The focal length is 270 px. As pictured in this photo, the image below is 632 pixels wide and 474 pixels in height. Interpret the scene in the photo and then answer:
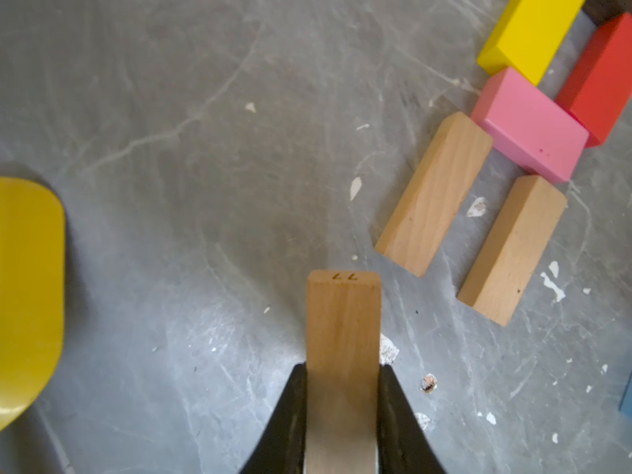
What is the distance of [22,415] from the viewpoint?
0.127m

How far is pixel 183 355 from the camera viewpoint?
5.19 inches

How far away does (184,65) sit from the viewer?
4.65 inches

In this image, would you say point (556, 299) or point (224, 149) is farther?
point (556, 299)

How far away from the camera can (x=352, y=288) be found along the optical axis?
0.258 feet

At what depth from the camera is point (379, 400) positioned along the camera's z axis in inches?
3.03

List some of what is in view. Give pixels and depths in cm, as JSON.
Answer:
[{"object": "flat yellow wooden block", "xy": [529, 36], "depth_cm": 12.0}, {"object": "plain tan wooden block", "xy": [343, 328], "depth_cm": 8.0}]

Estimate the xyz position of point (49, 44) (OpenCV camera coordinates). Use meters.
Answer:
(-0.105, -0.072, 0.112)

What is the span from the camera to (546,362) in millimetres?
159

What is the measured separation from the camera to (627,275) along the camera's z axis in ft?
0.524

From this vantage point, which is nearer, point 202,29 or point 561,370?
point 202,29

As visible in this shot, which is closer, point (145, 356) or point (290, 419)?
point (290, 419)

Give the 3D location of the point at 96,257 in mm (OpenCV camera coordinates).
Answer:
(-94, 8, 123)

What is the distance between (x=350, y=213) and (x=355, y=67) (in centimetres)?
6.7

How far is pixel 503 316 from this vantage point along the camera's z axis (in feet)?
0.443

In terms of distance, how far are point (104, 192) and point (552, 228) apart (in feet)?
0.717

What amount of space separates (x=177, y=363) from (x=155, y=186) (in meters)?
0.077

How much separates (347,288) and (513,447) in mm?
181
